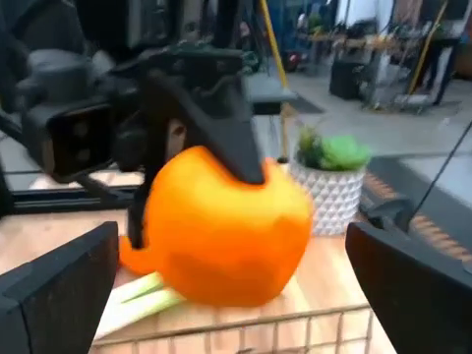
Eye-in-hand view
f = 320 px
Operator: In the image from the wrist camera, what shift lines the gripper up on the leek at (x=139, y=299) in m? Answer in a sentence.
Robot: The alignment correction needed for the leek at (x=139, y=299) in the gripper's frame is 0.098 meters to the left and 0.231 meters down.
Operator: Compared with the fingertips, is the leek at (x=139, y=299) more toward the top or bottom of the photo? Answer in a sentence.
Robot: The leek at (x=139, y=299) is nearer the bottom of the photo than the fingertips.
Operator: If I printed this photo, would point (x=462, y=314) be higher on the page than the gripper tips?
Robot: No.
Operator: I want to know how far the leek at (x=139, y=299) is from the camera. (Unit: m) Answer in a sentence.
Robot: The depth of the leek at (x=139, y=299) is 0.405 meters.
